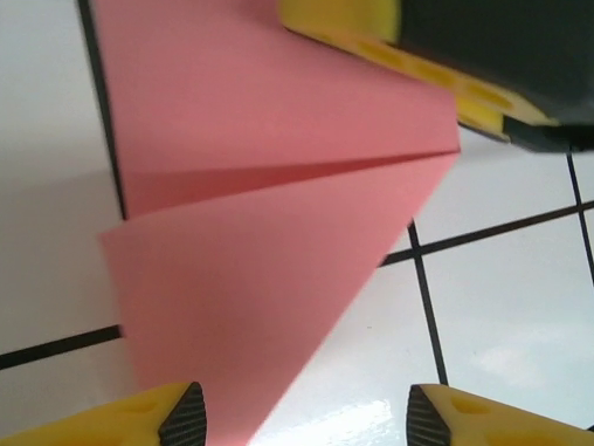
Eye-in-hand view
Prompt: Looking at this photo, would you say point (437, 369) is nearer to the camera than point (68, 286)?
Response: no

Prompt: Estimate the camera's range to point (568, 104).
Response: 2.9 inches

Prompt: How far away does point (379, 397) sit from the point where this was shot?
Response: 6.5 inches

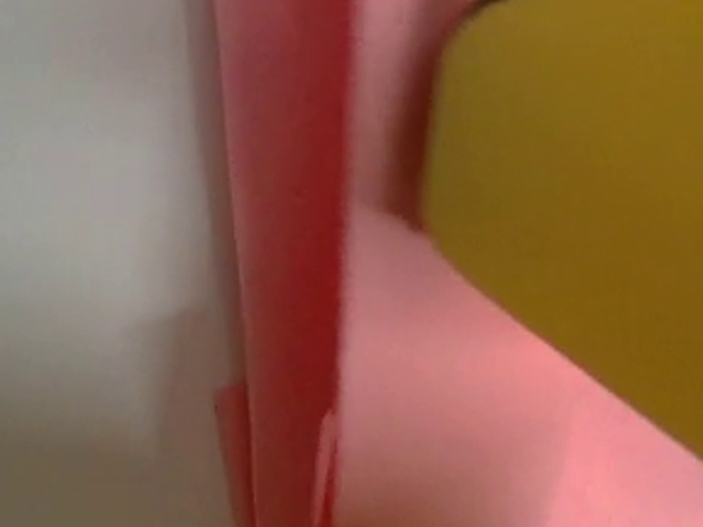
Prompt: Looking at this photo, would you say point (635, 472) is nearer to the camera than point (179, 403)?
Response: no

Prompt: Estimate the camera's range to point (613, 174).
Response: 2.0 inches

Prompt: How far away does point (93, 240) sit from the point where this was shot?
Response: 2.8 inches

